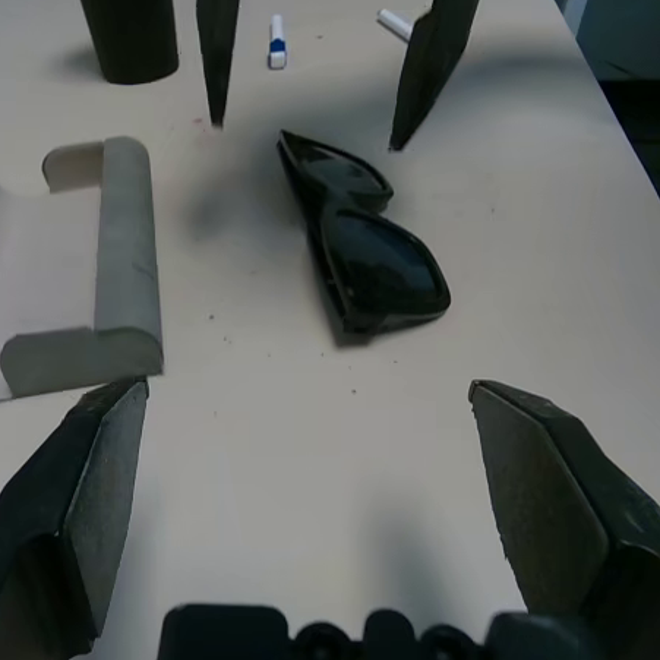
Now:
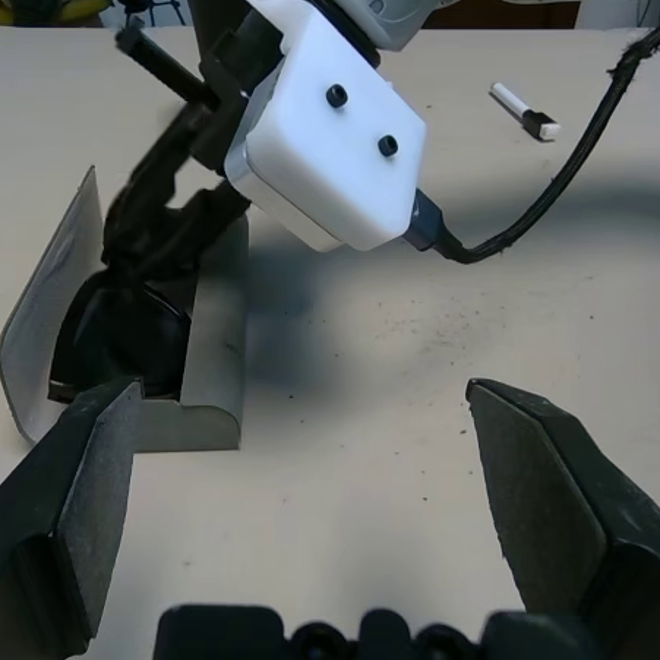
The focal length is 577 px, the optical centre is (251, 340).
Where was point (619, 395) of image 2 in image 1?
[524, 275]
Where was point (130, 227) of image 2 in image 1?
moved
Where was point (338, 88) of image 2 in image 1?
out of view
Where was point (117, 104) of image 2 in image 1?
out of view
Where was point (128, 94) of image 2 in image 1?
[4, 44]
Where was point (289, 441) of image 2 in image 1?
[213, 357]
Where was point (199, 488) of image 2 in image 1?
hidden
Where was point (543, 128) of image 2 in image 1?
hidden
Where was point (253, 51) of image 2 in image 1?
out of view
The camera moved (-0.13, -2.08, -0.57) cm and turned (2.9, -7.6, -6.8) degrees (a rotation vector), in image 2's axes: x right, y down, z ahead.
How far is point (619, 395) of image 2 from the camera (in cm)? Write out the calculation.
Same point in image 1: (524, 275)
Lens distortion: small
Corrected for the turn = (524, 275) rotated by (-2.9, 7.6, 6.8) degrees = (628, 340)
Disparity in y = 340 - 395 = -55 px
Pixels from centre = 340 - 340 = 0 px
Depth = (focal length * move down - pixels from centre * move ahead) / disparity = (577 * (-2.08) - 0 * (-0.57)) / (-55) = (-1200.16 - 0) / (-55) = -1200.16 / (-55) = 21.8 cm
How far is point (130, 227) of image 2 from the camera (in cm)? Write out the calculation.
Same point in image 1: it moved, so can't triangulate
Estimated depth: about 23.4 cm
